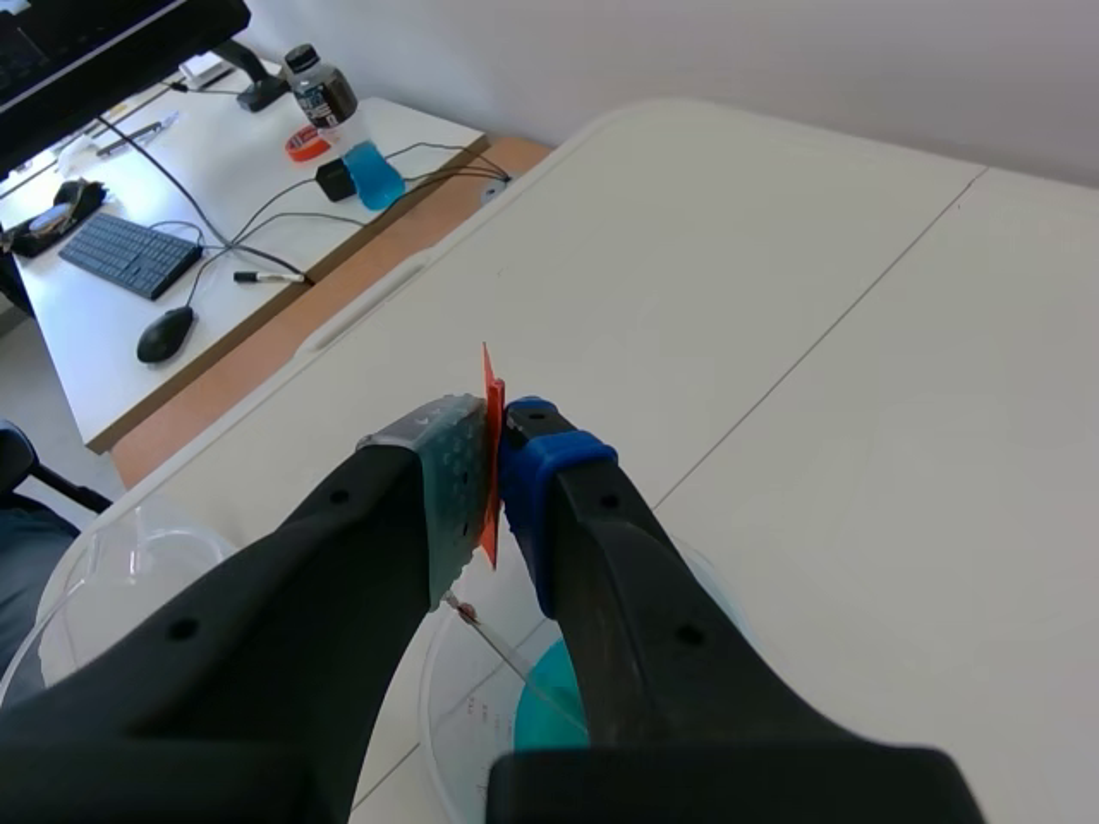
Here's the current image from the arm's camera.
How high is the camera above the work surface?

26.8 cm

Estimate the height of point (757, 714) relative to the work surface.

20.6 cm

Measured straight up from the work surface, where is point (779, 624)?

0.0 cm

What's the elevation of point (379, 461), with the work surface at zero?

19.7 cm

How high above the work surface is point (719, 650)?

20.3 cm

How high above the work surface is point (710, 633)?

20.2 cm

